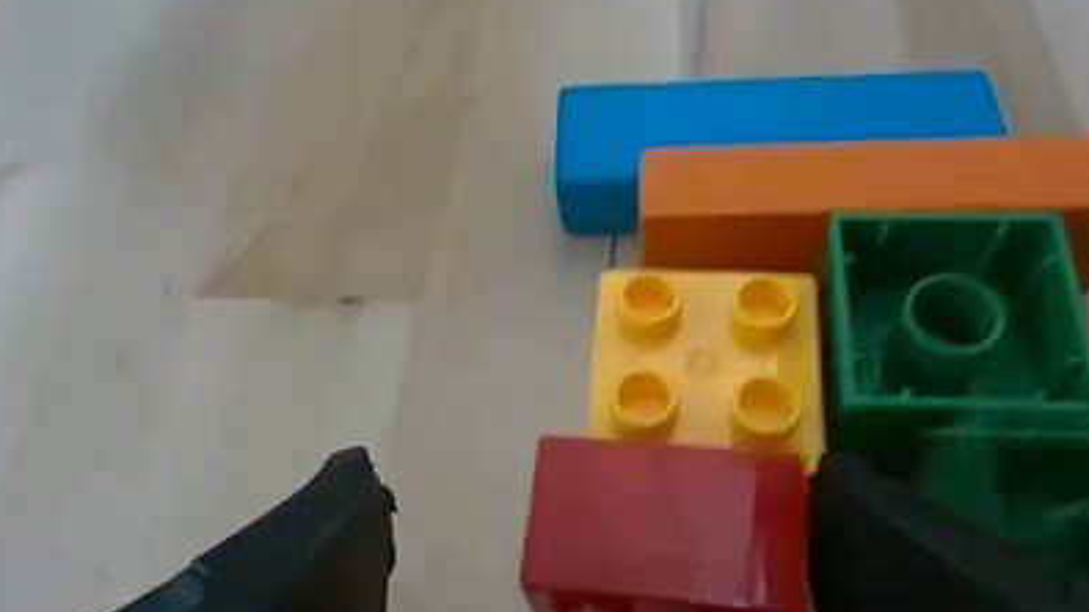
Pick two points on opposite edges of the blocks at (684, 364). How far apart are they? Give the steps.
Real size ≈ 3.1 cm
Opposite edges: (591, 360), (819, 372)
Apparent size = √((819 − 591)² + (372 − 360)²) = 228 px
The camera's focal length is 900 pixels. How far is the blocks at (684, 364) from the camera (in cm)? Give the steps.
Depth = focal length × real size ÷ apparent size = 900 × 3.1 ÷ 228 = 12.2 cm
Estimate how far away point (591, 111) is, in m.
0.160
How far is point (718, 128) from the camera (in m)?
0.154
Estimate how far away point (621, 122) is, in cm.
15.8
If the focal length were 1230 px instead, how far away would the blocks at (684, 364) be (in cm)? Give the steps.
Depth = focal length × real size ÷ apparent size = 1230 × 3.1 ÷ 228 = 16.7 cm
